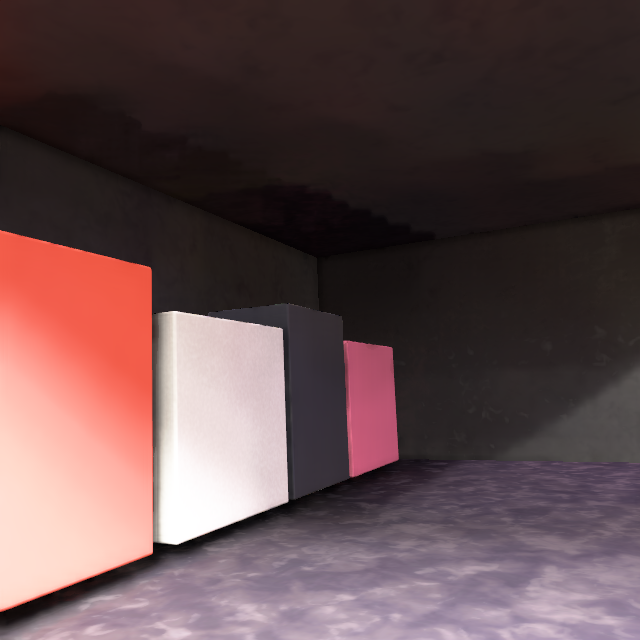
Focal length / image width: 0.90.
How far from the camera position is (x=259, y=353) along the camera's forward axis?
32.77 inches

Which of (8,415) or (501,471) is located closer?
(8,415)

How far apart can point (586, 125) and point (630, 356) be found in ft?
2.086

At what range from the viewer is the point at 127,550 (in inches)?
22.77

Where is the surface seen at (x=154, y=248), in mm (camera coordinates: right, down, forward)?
(-305, -132, 1065)

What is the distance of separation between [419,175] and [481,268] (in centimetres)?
48.3

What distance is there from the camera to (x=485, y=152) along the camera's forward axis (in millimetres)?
970

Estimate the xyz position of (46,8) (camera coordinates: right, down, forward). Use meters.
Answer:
(-0.270, -0.308, 0.572)

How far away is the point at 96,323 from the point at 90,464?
0.135m

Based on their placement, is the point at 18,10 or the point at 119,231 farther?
the point at 119,231

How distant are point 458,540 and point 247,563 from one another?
0.829 ft

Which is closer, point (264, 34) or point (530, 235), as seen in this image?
point (264, 34)

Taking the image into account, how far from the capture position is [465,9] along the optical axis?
59.9cm

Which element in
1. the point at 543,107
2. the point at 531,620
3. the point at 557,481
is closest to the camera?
the point at 531,620

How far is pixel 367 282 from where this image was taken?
1.603 metres

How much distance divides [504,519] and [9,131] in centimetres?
87.7

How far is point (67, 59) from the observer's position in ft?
2.160

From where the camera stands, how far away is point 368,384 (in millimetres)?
1199

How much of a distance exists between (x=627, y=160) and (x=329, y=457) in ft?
2.448

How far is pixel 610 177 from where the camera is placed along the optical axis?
1115mm

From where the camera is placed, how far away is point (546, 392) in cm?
137.3

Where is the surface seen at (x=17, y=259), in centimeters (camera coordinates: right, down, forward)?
(-26.0, -5.2, 49.8)

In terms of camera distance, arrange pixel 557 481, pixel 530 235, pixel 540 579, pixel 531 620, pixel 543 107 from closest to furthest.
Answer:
pixel 531 620
pixel 540 579
pixel 543 107
pixel 557 481
pixel 530 235
